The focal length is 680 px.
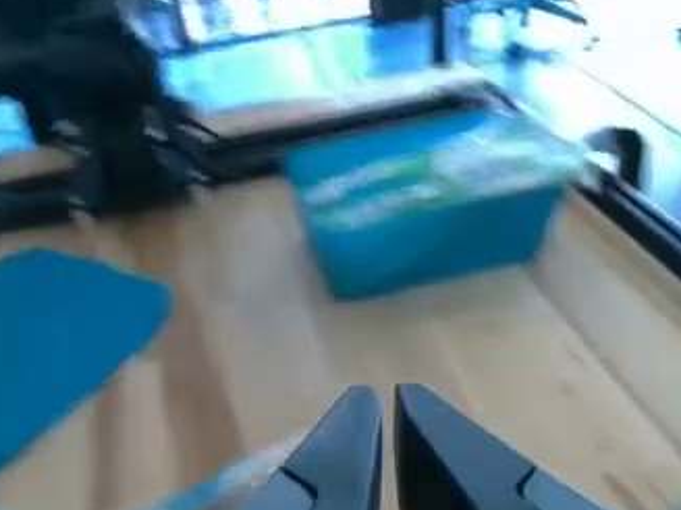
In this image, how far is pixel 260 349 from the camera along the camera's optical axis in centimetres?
44.9

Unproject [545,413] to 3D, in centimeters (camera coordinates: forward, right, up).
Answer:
(38.4, 11.7, -9.2)

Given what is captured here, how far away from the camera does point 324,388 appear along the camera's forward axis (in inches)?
16.28

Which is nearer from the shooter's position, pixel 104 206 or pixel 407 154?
pixel 407 154

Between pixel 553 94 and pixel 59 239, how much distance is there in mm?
2569

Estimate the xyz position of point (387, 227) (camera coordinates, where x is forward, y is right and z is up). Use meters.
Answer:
(0.451, 0.031, 0.018)

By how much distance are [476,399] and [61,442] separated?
0.249m

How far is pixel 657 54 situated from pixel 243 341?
3.118m

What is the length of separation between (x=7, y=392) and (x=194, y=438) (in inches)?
5.45

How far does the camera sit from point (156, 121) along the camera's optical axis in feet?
1.998

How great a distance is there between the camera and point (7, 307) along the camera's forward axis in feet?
1.662

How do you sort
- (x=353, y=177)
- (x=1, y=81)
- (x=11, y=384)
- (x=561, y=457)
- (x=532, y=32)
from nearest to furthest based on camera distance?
1. (x=561, y=457)
2. (x=11, y=384)
3. (x=353, y=177)
4. (x=1, y=81)
5. (x=532, y=32)

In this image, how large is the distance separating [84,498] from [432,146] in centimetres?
34.9

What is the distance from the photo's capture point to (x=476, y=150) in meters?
0.506

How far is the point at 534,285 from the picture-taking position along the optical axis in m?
0.480

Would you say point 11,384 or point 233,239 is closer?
point 11,384

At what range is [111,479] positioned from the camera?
369mm

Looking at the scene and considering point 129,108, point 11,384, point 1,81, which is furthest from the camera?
point 1,81

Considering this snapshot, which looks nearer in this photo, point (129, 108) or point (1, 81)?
point (129, 108)

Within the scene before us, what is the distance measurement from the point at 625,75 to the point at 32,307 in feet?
9.489

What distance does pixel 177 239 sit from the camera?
1.862 feet

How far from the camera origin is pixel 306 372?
1.401 ft

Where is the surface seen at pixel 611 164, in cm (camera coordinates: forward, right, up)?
(58.8, 23.3, 7.7)
